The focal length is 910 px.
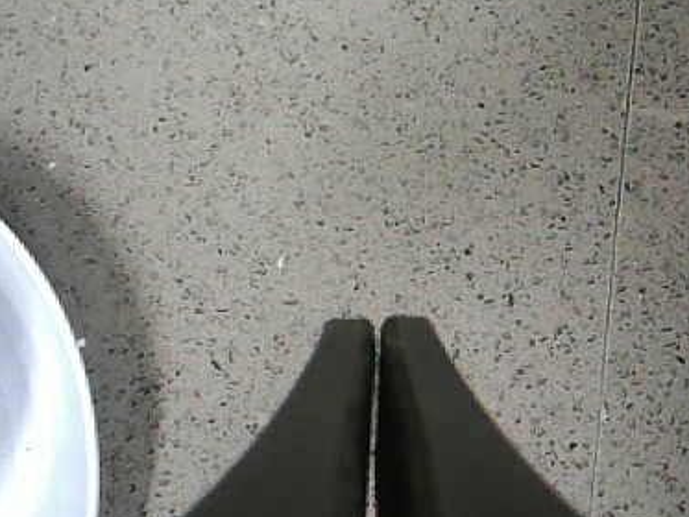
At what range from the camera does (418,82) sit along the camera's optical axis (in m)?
0.32

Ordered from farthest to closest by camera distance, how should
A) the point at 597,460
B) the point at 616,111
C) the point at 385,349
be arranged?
the point at 616,111 → the point at 597,460 → the point at 385,349

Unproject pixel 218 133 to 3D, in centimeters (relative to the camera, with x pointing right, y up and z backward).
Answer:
(-4.3, 4.3, -31.2)

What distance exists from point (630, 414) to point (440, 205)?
90mm

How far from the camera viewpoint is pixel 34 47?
1.042 ft

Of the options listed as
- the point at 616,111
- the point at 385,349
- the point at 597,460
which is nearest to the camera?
the point at 385,349

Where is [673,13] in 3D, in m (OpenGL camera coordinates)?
(0.119, 0.089, -0.321)

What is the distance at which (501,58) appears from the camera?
318mm

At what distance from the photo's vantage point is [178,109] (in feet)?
1.03

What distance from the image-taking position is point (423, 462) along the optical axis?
0.08 m

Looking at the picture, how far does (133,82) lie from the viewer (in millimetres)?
315

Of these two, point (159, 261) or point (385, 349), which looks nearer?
point (385, 349)

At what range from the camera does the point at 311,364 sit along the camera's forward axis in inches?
4.07

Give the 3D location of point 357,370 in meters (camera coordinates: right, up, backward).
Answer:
(0.001, -0.012, -0.102)

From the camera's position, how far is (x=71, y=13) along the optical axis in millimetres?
320

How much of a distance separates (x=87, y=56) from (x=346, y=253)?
0.374 feet

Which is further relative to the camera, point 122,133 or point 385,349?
point 122,133

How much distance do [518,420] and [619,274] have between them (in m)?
0.06

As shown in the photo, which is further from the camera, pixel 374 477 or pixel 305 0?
pixel 305 0

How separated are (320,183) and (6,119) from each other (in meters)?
0.11

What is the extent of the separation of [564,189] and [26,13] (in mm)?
197

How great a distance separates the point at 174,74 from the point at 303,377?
0.23 meters

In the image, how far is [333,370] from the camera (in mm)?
102
